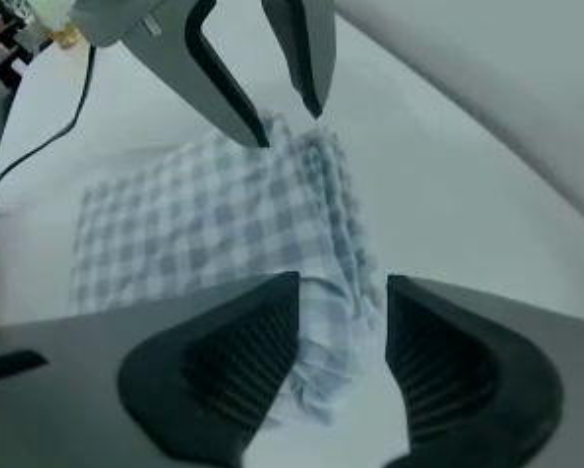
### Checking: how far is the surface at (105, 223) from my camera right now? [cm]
Its depth is about 27.7 cm.

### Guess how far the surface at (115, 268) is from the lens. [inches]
The depth is 10.1 in.

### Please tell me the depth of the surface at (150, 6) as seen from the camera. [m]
Its depth is about 0.099 m.

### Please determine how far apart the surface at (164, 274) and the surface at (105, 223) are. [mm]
93 mm

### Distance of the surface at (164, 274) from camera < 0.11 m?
Nope.

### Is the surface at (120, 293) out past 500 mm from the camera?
Nope.

